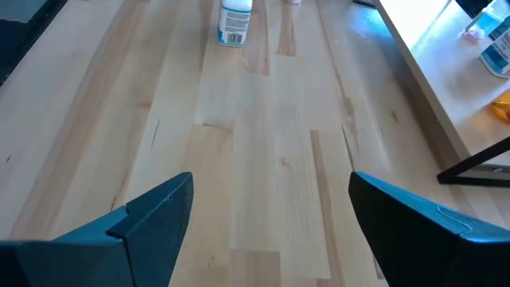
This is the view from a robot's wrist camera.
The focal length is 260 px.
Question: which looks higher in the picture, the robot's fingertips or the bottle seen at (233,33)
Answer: the bottle seen at (233,33)

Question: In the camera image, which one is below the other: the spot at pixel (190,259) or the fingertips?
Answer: the spot at pixel (190,259)

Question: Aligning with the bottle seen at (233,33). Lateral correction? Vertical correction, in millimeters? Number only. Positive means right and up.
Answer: -40, 72

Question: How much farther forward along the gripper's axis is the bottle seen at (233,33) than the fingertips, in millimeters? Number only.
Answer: 274

